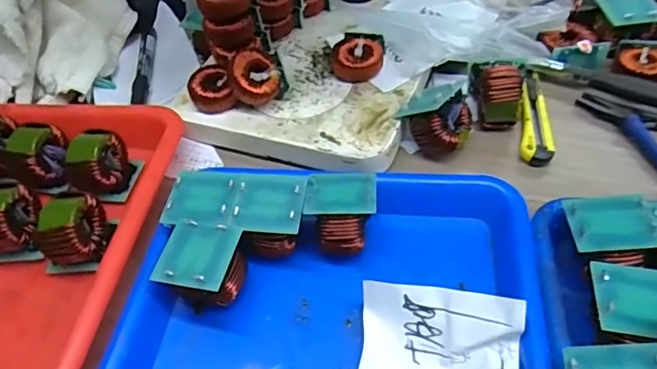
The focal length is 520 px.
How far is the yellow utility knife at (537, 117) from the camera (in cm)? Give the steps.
Edges: (536, 72), (531, 166)
Real size across the line of sight ≈ 7.9 cm
Apparent size = √((536 - 531)² + (166 - 72)²) = 94 px
Depth = focal length · real size / apparent size = 520 · 7.9 / 94 = 43.7 cm
